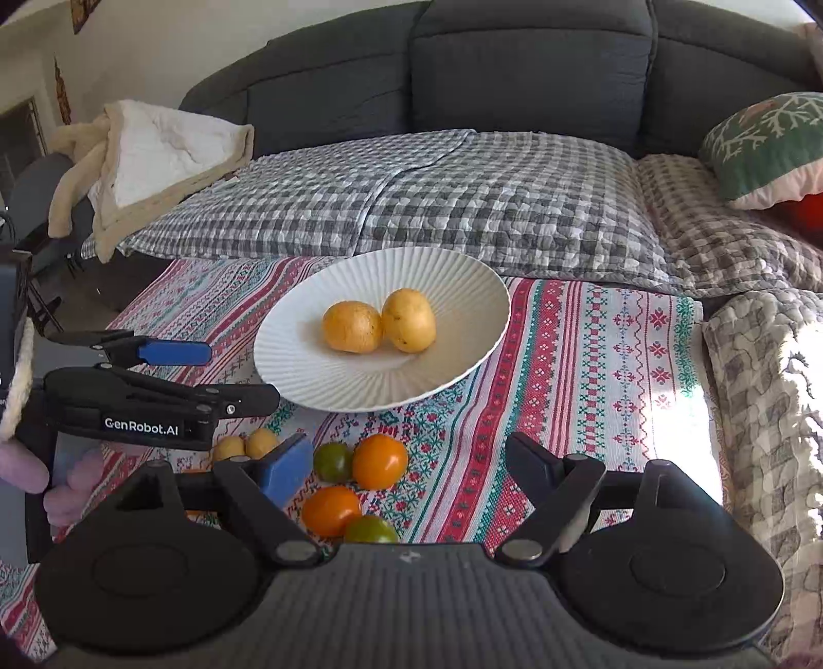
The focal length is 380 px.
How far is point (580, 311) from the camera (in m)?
0.300
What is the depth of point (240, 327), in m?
0.394
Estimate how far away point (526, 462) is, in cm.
11.3
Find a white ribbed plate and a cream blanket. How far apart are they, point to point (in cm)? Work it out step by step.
White ribbed plate: at (307, 382), depth ~ 27.6 cm
Cream blanket: at (154, 154), depth ~ 99.2 cm
Offset across the image ~ 107.8 cm
Depth offset = 99.2 - 27.6 = 71.6 cm
Total distance = sqrt(offset across the image**2 + depth offset**2) = sqrt(107.8**2 + 71.6**2) = 129.4 cm
